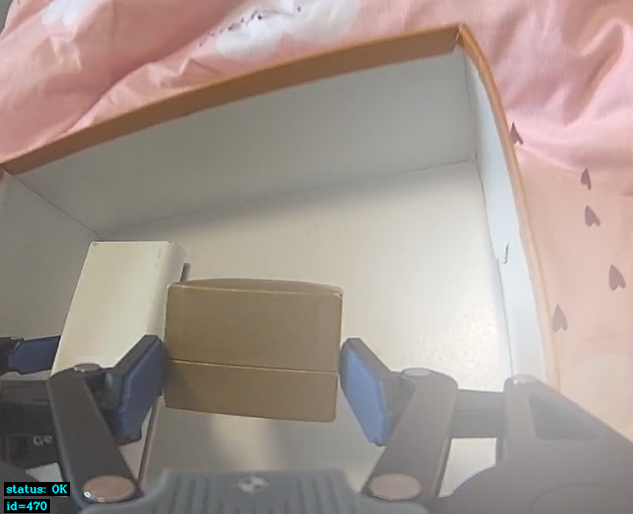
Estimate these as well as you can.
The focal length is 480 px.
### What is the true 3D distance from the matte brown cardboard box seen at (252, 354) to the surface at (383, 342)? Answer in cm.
15.1

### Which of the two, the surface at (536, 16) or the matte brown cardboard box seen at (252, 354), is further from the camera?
surface at (536, 16)

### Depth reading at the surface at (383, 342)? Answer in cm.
27.1

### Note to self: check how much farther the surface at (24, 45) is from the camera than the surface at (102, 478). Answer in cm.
34.4

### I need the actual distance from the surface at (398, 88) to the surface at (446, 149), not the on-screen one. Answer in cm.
6.5

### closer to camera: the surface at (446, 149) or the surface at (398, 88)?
surface at (398, 88)

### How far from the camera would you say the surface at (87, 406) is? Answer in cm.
7.9

